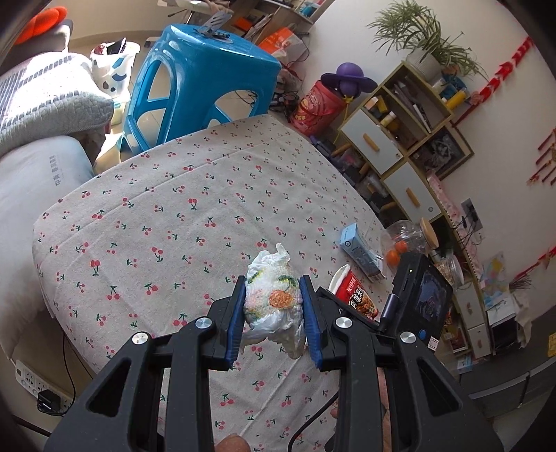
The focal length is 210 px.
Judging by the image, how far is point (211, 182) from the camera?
30.5cm

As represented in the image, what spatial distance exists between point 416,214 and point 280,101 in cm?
110.8

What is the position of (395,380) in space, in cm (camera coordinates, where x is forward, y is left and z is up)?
(5.3, -4.3, -5.3)

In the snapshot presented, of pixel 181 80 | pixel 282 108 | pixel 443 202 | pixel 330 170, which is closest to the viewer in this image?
pixel 181 80

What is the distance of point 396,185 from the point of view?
3.532 ft

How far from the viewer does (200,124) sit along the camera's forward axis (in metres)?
0.421

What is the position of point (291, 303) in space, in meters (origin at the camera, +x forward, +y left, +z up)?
(0.096, -0.008, -0.034)

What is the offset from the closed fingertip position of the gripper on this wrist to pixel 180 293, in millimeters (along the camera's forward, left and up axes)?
(78, 100, -33)

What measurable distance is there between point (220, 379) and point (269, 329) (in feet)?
0.504

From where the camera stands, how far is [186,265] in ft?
0.748

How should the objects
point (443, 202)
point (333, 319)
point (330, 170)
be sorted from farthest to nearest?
point (443, 202) → point (330, 170) → point (333, 319)

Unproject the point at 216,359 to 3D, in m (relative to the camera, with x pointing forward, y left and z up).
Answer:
(0.063, 0.020, -0.045)

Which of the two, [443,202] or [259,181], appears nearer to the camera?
[259,181]

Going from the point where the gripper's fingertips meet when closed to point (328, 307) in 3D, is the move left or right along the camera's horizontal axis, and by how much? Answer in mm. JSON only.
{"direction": "right", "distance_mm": 26}

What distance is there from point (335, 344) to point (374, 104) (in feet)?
4.184

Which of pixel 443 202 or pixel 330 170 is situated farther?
pixel 443 202

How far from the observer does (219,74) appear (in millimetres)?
345

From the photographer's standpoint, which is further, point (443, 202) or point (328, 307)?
point (443, 202)

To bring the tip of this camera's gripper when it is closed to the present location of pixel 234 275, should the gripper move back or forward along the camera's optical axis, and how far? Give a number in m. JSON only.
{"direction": "forward", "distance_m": 0.124}

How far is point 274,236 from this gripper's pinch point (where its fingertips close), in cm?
18.9

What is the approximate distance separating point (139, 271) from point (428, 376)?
0.246m

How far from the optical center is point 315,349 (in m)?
0.070

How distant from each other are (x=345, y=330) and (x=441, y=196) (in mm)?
1339

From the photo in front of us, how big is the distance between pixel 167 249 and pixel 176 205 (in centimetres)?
6.3

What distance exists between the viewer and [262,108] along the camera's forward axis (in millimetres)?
536

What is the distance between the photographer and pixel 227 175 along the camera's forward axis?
0.329m

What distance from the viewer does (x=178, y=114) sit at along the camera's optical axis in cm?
37.7
